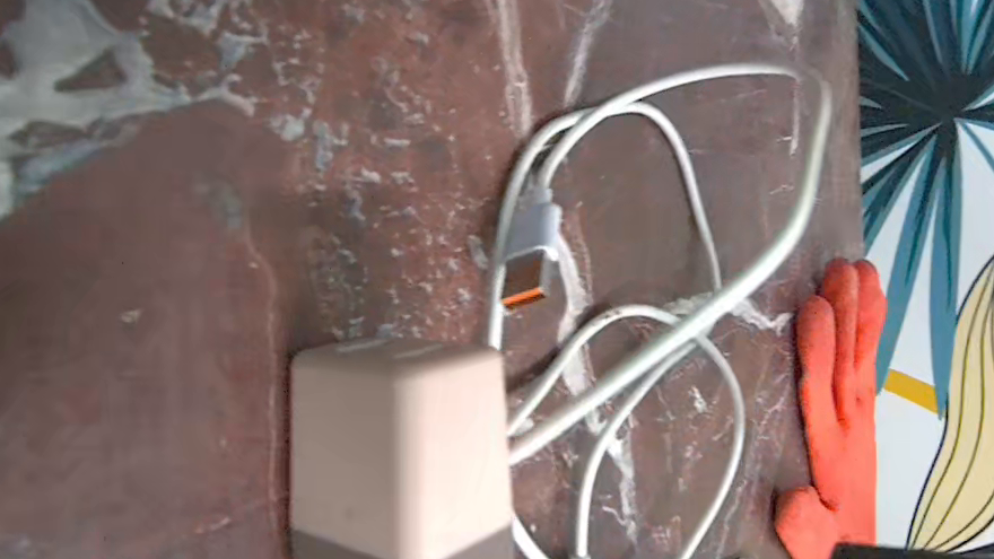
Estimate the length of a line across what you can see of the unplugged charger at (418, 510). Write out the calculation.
Real size ≈ 4.4 cm
Edge pixels: (290, 514), (512, 508)
Size in pixels = √((512 − 290)² + (514 − 508)²) = 222 px
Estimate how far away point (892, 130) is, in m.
0.532
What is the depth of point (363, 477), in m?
0.137
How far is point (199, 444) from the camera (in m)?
0.140
